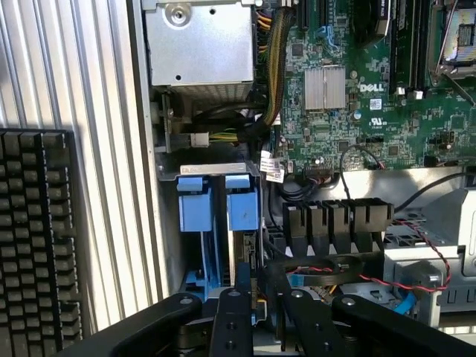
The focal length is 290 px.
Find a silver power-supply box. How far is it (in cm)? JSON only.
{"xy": [201, 44], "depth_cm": 17.6}
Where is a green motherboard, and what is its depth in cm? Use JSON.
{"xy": [407, 130], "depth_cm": 33.4}
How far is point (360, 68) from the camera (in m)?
0.321
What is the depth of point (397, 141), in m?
0.337
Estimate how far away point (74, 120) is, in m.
0.348
